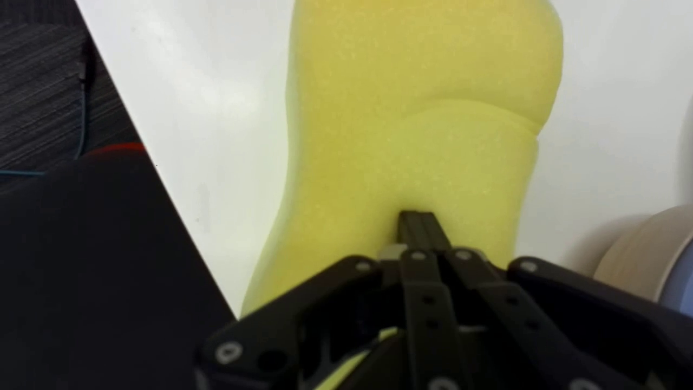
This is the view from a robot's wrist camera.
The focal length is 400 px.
1. depth of point (x=43, y=304)
Measure in millimeters.
462
2. Does the camera see point (x=91, y=189) from a shorter distance than point (x=601, y=257)? (yes/no)
No
3. Depth ordering question: point (x=418, y=96) in front of point (x=243, y=272) relative to the camera? (yes/no)
Yes
4. Depth of point (x=632, y=90) from the viewer? Measure in millimeters.
264
5. What's the camera depth reading for point (x=384, y=273)? Measure in millimeters.
127
